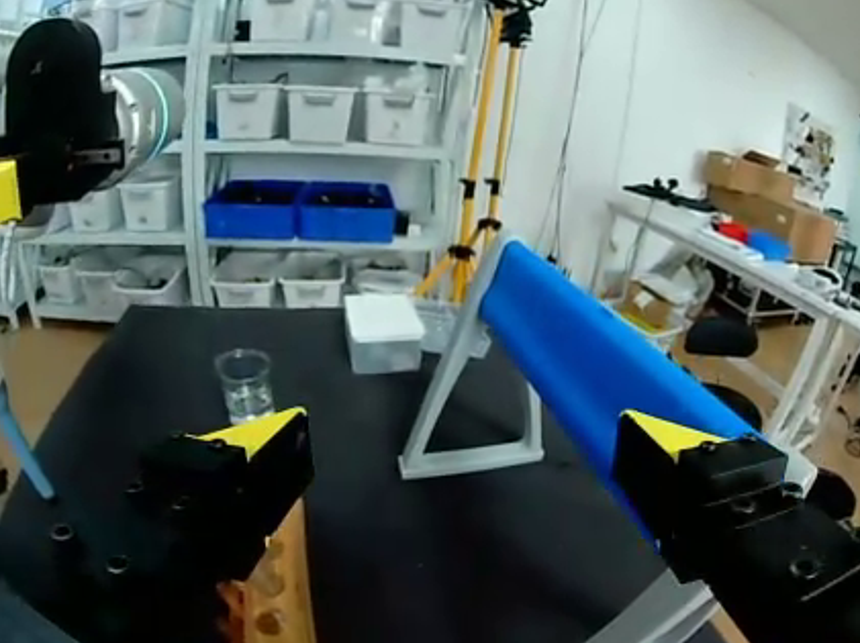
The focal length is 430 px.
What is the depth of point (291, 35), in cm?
148.3
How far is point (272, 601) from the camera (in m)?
0.19
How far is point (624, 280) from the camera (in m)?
2.92
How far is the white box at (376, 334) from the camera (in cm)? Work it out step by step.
True size ~ 10.3 cm
Endpoints: (348, 334), (421, 334)
Size in the image = 421 - 348 = 73 px
Depth = focal length * true size / size in the image = 430 * 10.3 / 73 = 60.7 cm
